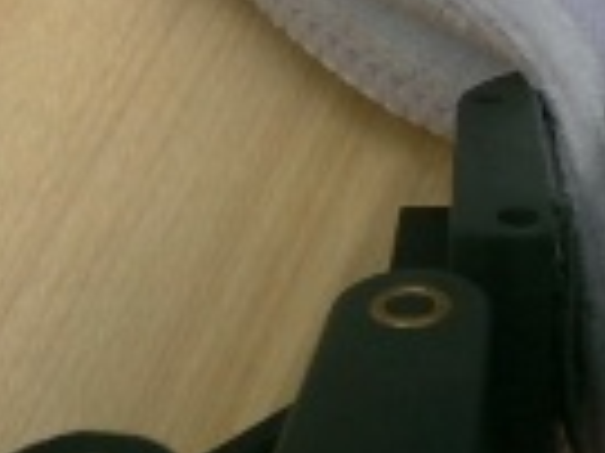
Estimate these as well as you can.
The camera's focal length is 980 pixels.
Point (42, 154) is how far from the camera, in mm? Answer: roughly 124 mm
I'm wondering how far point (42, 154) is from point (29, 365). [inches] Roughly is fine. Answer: roughly 1 in
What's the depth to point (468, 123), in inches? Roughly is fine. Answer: roughly 4 in
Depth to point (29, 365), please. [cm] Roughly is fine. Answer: roughly 12 cm
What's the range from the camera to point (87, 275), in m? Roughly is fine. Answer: roughly 0.12 m
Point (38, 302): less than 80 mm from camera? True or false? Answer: false
